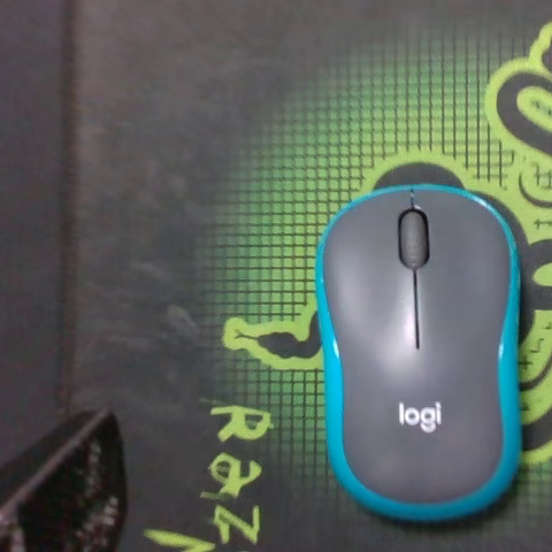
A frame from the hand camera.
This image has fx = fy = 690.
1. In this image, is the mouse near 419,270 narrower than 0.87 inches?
no
